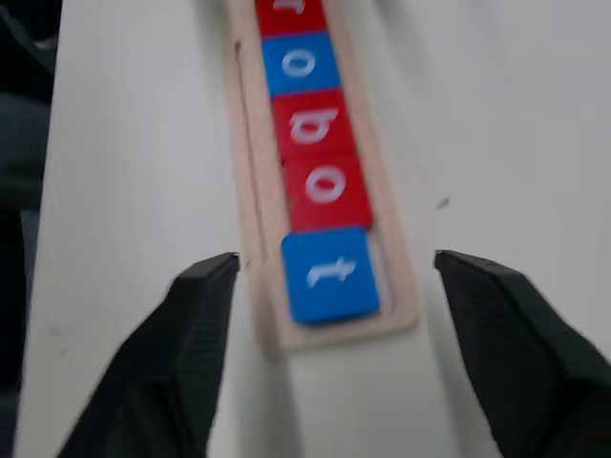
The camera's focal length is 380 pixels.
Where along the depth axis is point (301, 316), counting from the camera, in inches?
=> 5.1 inches
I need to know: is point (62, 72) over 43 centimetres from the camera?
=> no
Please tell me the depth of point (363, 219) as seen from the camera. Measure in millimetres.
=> 141 millimetres
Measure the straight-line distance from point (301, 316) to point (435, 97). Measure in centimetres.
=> 11.6 centimetres
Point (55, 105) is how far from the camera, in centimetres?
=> 16.7 centimetres
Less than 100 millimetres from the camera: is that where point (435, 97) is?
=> no
